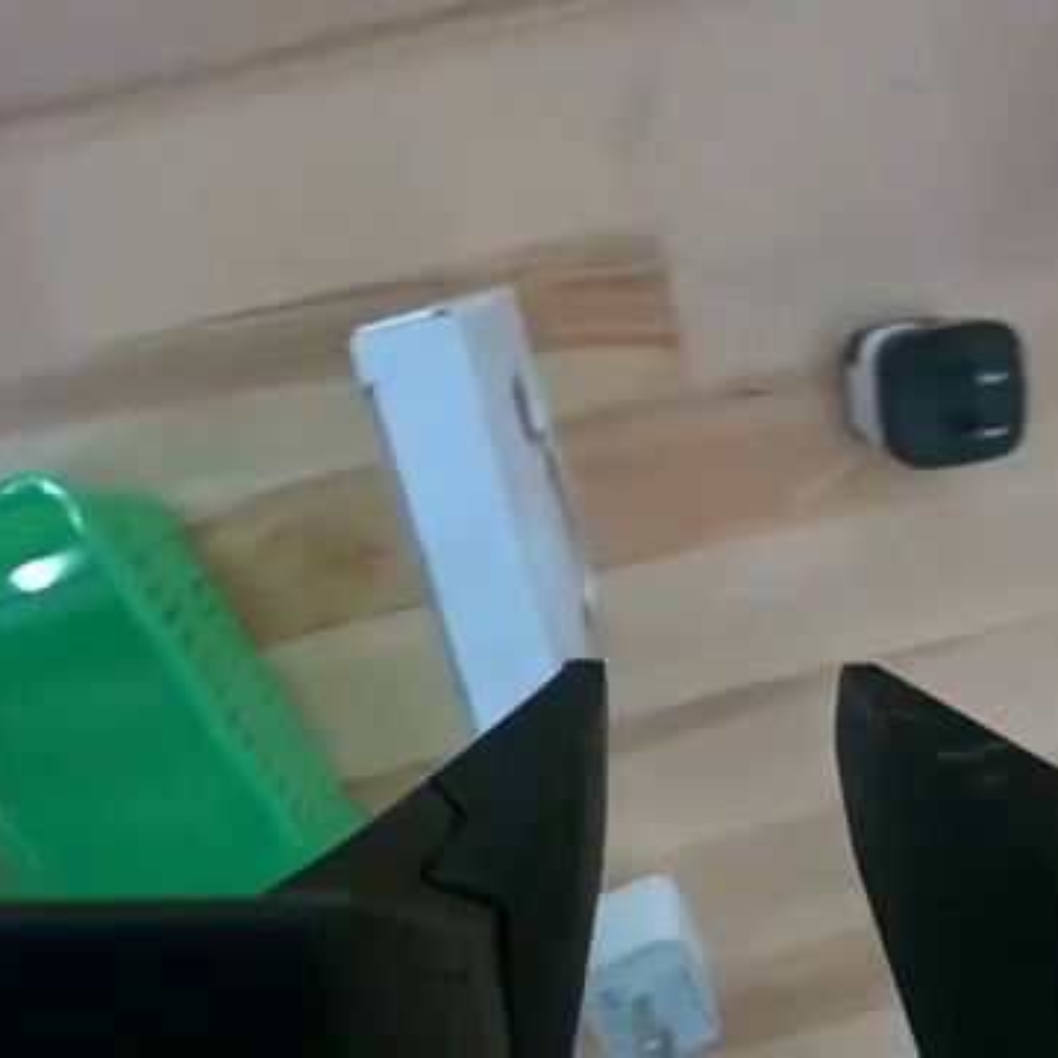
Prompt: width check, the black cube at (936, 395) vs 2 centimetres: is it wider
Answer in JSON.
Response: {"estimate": true}

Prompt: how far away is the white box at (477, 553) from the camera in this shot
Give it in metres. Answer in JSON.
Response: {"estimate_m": 0.141}

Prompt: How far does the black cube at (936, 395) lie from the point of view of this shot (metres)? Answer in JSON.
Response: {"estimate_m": 0.215}

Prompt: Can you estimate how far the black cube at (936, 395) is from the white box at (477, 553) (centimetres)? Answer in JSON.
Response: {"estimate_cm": 12.2}

